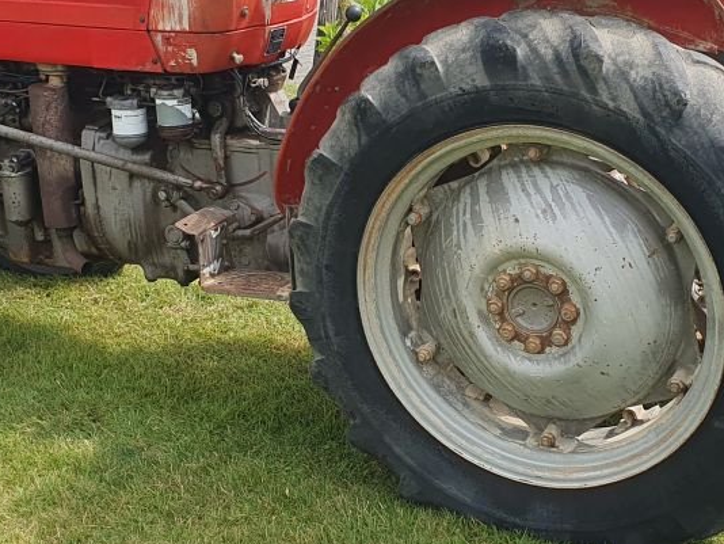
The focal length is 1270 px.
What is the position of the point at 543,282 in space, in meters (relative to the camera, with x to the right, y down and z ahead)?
(0.42, 0.02, 2.92)

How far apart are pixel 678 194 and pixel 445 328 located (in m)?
0.73

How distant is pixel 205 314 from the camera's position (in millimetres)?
4535

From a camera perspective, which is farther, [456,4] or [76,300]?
[76,300]

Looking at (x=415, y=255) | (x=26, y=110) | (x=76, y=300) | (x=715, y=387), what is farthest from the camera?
(x=76, y=300)

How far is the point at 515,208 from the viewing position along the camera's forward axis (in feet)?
9.56

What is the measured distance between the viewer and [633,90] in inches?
101

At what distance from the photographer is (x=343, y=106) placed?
2884mm

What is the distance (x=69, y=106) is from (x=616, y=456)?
6.38 feet

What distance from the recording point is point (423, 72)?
2760 mm

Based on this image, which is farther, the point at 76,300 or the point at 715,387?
the point at 76,300

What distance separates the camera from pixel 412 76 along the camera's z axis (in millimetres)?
2774

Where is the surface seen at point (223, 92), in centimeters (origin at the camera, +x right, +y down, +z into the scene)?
(-41, -52, 368)

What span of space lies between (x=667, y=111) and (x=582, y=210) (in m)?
0.37

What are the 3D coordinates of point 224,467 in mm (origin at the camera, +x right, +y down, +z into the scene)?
(-363, 513, 3385)

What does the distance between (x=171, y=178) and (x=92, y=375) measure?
754 mm

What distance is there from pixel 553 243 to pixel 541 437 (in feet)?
1.64

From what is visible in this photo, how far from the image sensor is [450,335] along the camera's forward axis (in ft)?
10.1

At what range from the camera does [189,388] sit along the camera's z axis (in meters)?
3.91

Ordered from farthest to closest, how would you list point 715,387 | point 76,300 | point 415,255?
1. point 76,300
2. point 415,255
3. point 715,387

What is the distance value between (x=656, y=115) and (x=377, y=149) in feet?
2.07

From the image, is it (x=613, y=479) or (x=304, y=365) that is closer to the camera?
(x=613, y=479)

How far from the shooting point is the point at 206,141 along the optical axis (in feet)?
12.3
